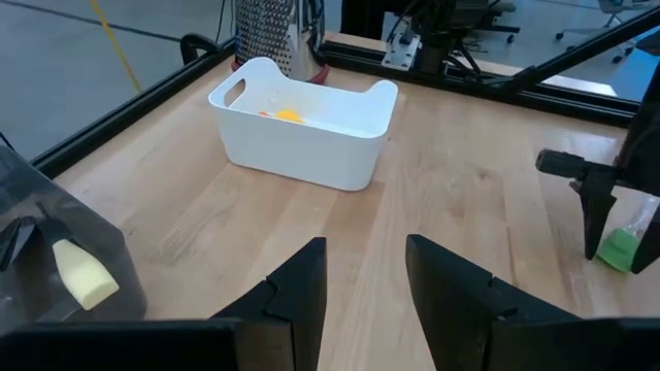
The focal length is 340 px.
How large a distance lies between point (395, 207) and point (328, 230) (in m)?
0.083

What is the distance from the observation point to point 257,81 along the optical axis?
450 mm

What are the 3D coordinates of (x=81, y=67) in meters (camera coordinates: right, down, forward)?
(-1.762, -0.853, 2.319)

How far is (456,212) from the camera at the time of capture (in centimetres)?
37.3

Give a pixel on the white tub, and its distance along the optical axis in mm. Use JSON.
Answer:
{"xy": [309, 129], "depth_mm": 334}

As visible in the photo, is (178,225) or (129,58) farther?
(129,58)

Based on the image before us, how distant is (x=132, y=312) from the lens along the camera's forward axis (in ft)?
0.810

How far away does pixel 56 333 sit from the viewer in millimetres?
36

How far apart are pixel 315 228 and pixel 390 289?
0.096 metres

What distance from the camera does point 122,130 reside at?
434 millimetres

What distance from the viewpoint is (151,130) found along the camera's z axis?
0.442 meters

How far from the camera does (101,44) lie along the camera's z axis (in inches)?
102.52

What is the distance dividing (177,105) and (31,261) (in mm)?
276

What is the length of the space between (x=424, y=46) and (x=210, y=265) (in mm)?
496

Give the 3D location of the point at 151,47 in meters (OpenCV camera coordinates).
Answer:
(-1.446, -1.122, 2.633)

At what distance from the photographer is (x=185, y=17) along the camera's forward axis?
3.134m

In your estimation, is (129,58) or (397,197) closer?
(397,197)

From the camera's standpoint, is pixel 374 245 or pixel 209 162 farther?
pixel 209 162
